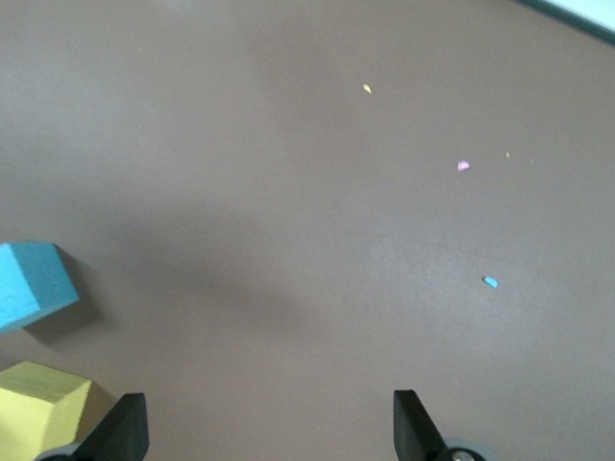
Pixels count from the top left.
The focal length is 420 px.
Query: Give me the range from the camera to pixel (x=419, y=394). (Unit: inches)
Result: It's 15.0 inches away.
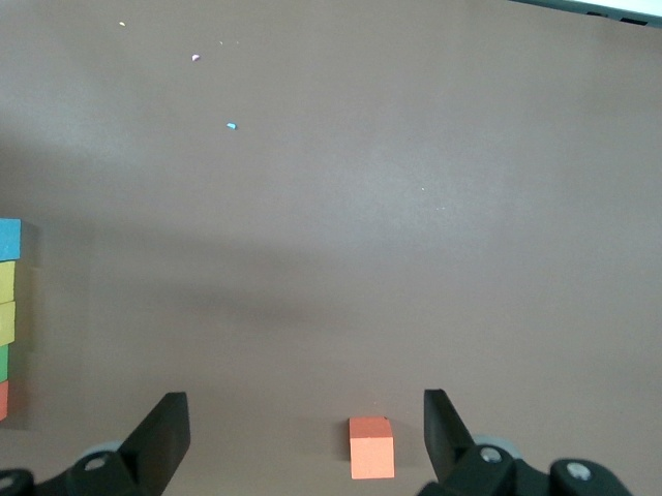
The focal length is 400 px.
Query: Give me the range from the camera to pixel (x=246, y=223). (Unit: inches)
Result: It's 22.9 inches away.
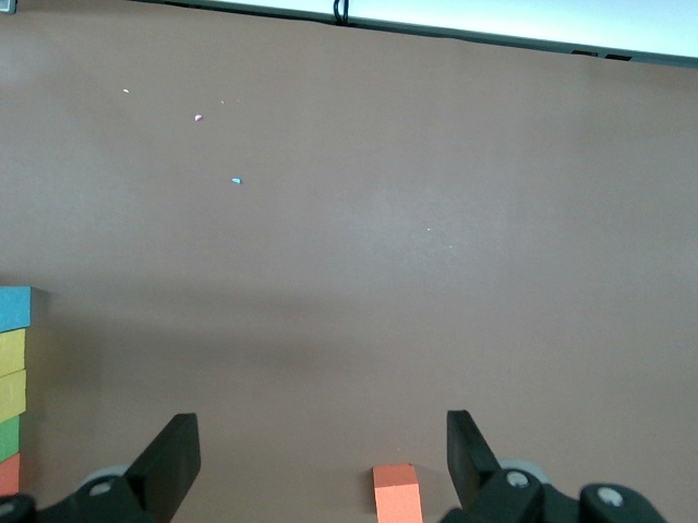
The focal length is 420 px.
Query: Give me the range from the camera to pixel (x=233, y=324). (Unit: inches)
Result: It's 24.3 inches away.
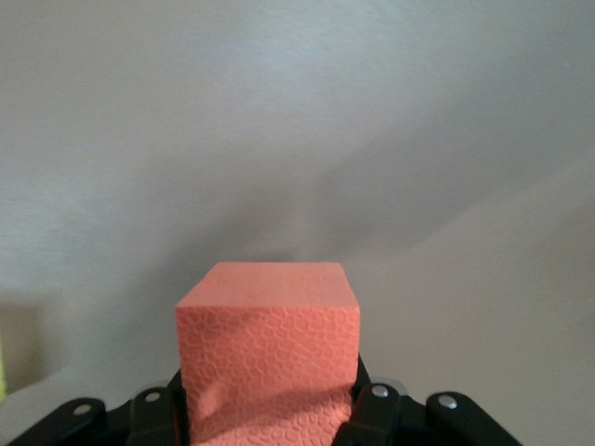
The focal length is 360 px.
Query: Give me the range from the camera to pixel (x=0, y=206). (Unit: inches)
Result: It's 9.3 inches away.
